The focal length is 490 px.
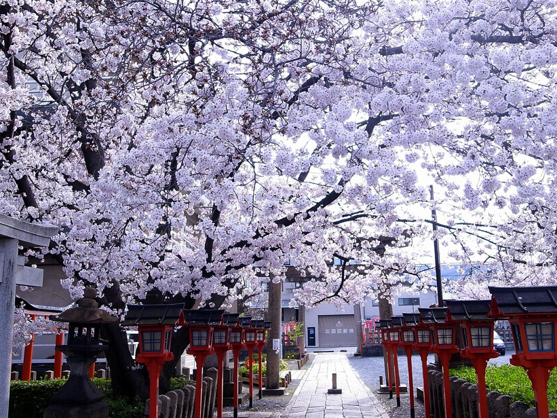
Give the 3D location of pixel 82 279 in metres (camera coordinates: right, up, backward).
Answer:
(-3.51, -1.27, -9.00)

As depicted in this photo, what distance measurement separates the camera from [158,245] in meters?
9.20

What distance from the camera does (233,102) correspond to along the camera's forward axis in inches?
250

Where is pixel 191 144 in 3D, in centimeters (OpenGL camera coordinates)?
(-118, 88, -679)

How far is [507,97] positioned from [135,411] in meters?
7.28

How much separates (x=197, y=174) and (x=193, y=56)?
5.29ft

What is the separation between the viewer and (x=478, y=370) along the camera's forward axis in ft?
21.3

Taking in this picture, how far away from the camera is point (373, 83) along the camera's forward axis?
6.52m

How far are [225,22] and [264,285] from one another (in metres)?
30.7

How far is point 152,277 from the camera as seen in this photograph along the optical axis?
9412 millimetres

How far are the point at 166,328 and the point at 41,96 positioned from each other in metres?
12.0

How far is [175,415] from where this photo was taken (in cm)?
835

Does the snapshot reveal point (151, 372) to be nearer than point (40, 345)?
Yes

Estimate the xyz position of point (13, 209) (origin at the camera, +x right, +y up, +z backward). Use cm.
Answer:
(-466, -1, -893)

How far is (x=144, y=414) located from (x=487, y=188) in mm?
6307

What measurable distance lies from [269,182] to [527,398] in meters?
5.45

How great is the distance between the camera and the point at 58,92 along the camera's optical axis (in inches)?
370

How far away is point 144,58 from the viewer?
7.51 m

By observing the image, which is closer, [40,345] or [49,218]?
[49,218]

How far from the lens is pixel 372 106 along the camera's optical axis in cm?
594

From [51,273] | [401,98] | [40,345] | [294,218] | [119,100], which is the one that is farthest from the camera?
[40,345]

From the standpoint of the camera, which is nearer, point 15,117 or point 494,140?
point 494,140

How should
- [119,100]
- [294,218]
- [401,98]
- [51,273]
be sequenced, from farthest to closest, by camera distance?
[51,273], [294,218], [119,100], [401,98]
